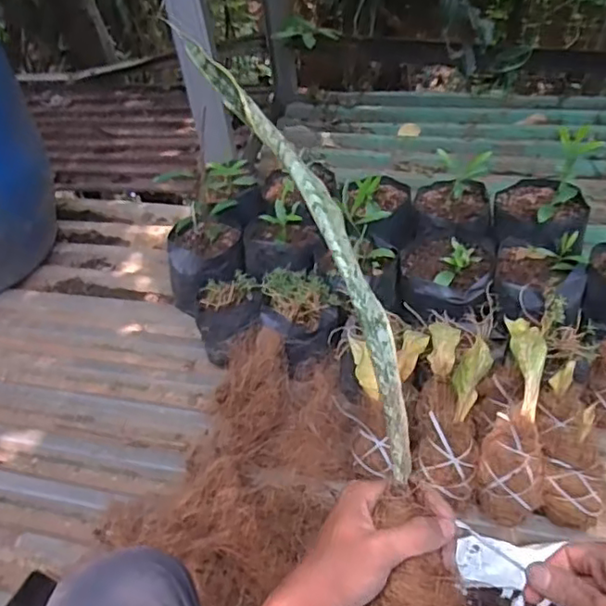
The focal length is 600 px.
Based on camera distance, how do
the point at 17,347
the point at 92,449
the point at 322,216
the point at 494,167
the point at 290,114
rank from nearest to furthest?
the point at 322,216
the point at 92,449
the point at 17,347
the point at 494,167
the point at 290,114

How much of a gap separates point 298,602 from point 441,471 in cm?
43.0

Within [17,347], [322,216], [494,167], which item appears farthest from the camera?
[494,167]

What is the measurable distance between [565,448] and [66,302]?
0.973 m

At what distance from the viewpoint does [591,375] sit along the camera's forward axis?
2.898ft

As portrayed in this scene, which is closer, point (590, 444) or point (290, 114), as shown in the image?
point (590, 444)

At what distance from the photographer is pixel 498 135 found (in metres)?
1.501

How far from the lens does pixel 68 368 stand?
112.4 centimetres

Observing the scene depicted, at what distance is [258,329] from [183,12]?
0.640 metres

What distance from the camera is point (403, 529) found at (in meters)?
0.402

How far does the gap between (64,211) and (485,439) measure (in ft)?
3.713

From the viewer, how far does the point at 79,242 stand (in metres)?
1.397

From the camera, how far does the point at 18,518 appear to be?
92.5cm

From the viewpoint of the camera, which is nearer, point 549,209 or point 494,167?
point 549,209

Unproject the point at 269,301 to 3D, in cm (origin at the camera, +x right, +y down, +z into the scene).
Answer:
(-5.7, -0.2, 101.7)

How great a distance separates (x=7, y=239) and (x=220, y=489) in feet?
2.392

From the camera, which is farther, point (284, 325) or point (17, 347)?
point (17, 347)

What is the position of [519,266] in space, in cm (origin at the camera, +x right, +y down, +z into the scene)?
(36.5, -6.2, 101.2)

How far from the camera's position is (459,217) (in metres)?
1.096

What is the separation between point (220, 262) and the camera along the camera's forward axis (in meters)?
1.091

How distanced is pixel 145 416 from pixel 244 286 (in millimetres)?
273

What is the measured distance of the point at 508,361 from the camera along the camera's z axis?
32.97 inches

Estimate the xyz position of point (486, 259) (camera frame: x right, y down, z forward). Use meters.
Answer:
(0.309, -0.072, 1.010)
